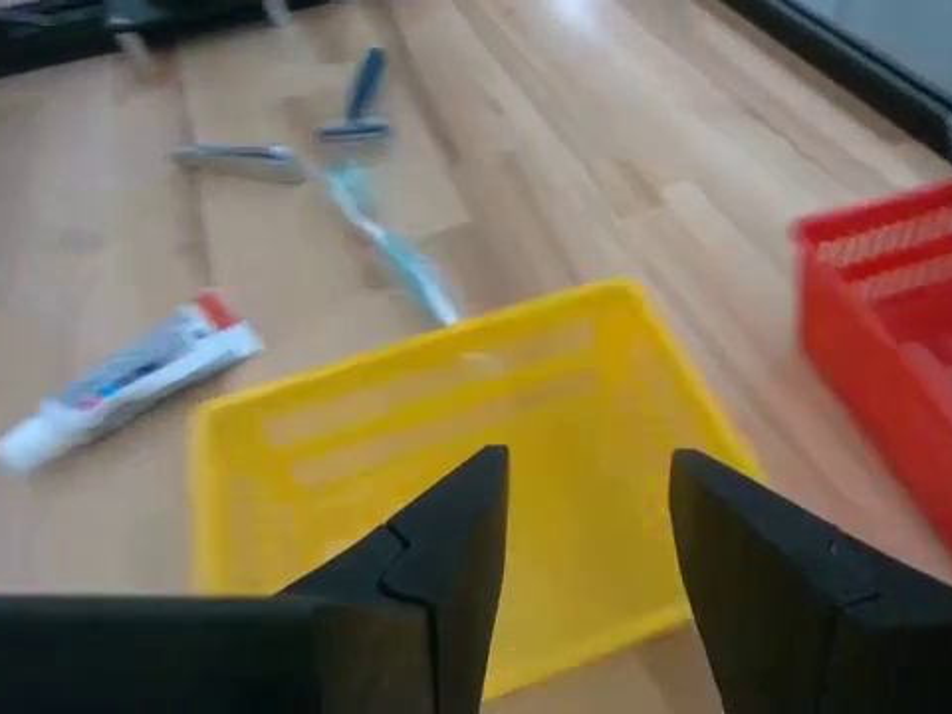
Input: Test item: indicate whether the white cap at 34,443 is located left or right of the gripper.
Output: That's left.
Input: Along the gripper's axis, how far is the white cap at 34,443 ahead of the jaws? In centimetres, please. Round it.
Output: Approx. 12 centimetres.
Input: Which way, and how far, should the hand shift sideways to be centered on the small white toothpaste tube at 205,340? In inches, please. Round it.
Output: Approximately 6 inches to the left.
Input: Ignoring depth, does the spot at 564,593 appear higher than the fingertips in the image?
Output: No.
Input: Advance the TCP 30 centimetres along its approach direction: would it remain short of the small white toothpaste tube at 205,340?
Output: no
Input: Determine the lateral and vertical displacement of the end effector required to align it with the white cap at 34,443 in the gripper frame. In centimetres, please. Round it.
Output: Move the gripper 21 centimetres to the left and 6 centimetres down.
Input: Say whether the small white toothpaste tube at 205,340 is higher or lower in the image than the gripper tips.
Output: The small white toothpaste tube at 205,340 is higher in the image.
